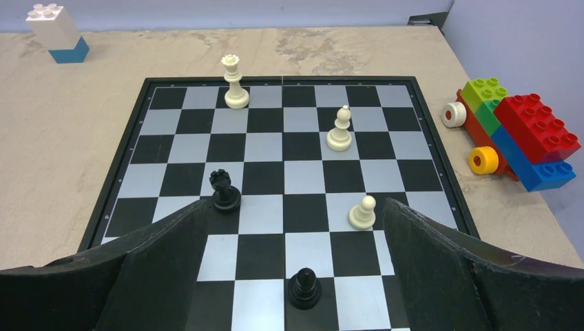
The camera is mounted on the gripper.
Input: Please compare the spot at pixel [19, 131] and the brick vehicle seen at [516, 131] and say which is nearer to the camera.
Output: The brick vehicle seen at [516, 131]
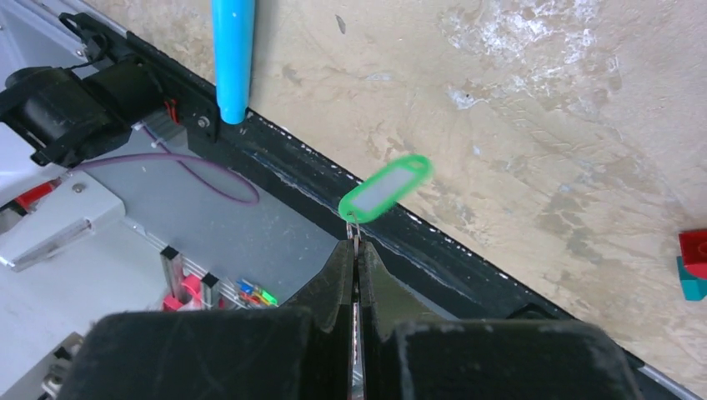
Input: Please compare the spot at pixel [567, 187] and the green key tag seen at [384, 188] and say which is nearer to the camera.
Output: The green key tag seen at [384, 188]
